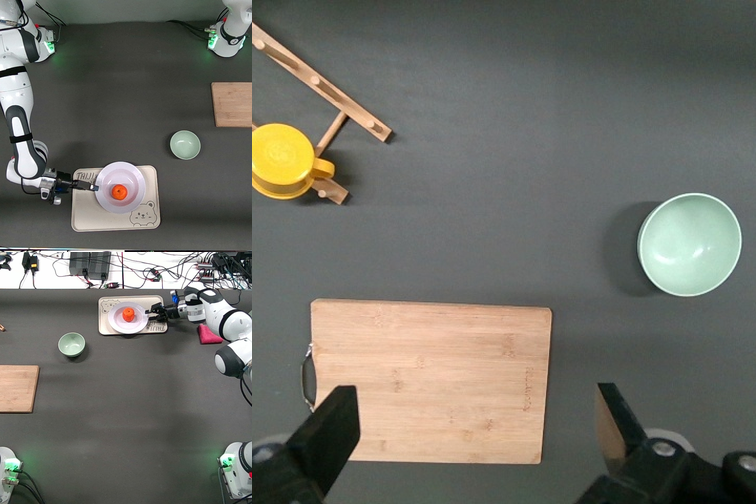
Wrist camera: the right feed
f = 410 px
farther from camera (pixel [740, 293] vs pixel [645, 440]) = pixel [740, 293]
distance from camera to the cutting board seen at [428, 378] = 57.5 centimeters
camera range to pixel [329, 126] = 53.0 centimeters
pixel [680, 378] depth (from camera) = 60.4 centimeters
